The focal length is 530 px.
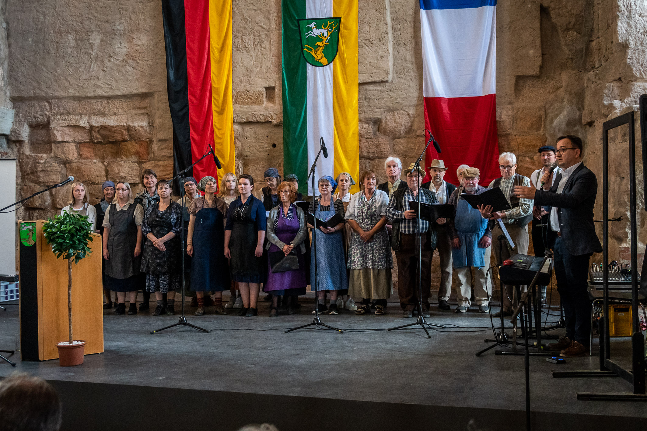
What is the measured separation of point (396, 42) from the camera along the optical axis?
7.39 meters

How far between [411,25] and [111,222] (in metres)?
4.72

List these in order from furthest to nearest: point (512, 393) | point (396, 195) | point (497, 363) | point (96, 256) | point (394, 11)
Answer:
point (394, 11) → point (396, 195) → point (96, 256) → point (497, 363) → point (512, 393)

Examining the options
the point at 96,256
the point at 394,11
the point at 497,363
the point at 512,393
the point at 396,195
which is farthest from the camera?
the point at 394,11

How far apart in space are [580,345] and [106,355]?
340 centimetres

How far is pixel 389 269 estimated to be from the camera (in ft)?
18.1

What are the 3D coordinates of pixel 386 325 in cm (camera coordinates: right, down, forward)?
(58, 101, 488)

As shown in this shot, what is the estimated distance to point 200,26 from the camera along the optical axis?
773cm

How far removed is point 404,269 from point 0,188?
4.52 metres

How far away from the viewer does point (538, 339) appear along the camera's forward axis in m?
3.79

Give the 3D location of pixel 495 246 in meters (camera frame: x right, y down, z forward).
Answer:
(1.82, 0.33, 5.59)

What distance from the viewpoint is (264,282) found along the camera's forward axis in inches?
224

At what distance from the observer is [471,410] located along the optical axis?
2566mm

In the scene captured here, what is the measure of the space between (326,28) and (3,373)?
5.77m

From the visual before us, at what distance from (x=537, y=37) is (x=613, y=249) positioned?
298 centimetres

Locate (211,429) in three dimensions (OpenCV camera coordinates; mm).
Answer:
(-619, 1179, 2920)

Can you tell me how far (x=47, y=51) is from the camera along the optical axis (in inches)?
329

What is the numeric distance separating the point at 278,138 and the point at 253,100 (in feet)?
2.20

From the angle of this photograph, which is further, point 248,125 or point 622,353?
point 248,125

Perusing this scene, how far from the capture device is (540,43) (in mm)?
6863

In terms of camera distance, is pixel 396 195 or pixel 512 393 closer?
pixel 512 393

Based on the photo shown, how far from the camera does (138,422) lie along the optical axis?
3047mm

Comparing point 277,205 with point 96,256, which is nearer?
point 96,256
